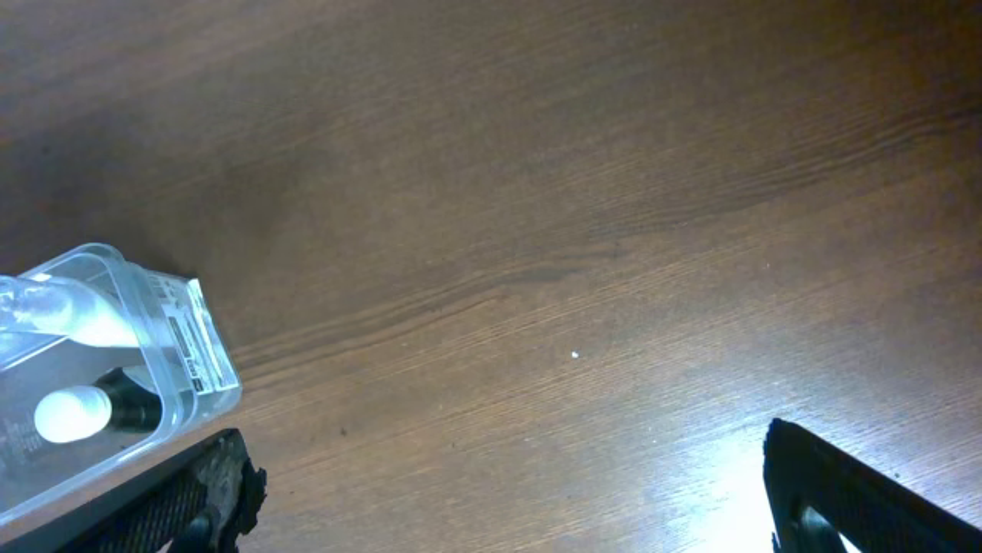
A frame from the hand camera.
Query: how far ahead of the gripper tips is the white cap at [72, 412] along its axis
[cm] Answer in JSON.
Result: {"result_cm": 15.0}
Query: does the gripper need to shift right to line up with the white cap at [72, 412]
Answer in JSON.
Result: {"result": false}
